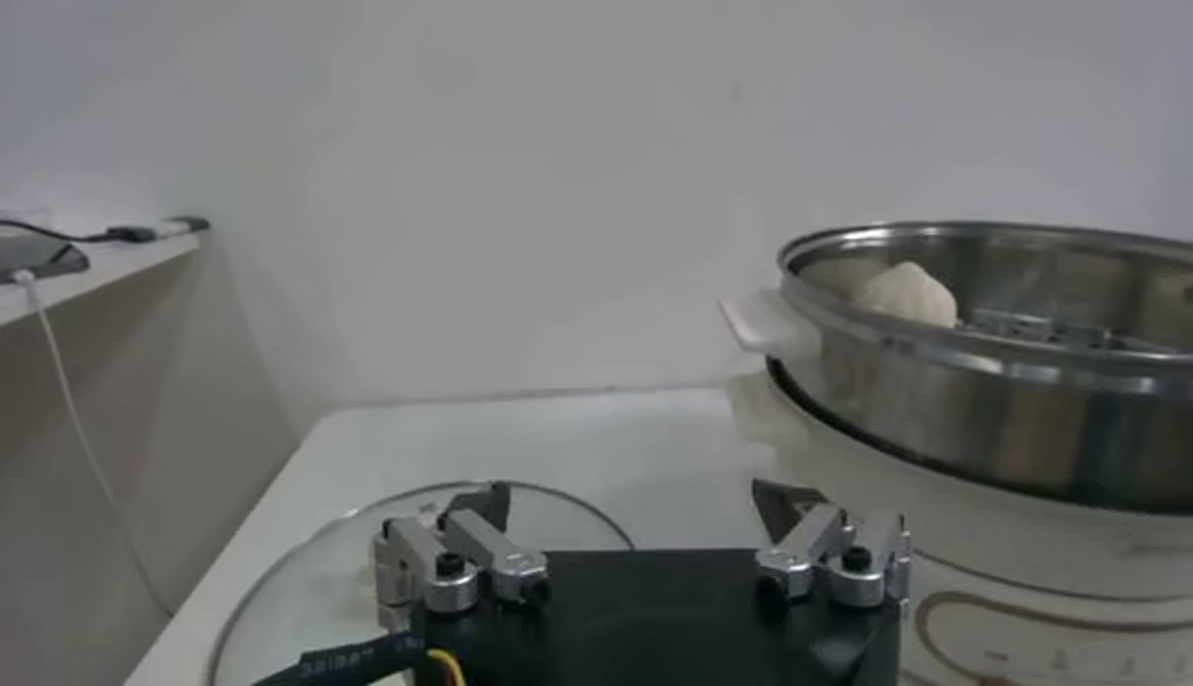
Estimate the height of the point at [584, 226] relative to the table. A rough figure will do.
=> 194 mm
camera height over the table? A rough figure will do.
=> 328 mm
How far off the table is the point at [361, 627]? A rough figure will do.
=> 0 mm
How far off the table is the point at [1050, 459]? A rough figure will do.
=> 172 mm
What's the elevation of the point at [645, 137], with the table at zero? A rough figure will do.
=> 281 mm
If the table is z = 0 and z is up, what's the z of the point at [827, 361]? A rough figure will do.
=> 185 mm
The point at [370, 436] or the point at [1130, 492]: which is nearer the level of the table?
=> the point at [370, 436]
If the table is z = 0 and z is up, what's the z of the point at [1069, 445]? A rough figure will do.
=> 180 mm
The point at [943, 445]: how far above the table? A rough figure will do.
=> 166 mm
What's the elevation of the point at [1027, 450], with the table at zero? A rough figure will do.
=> 174 mm
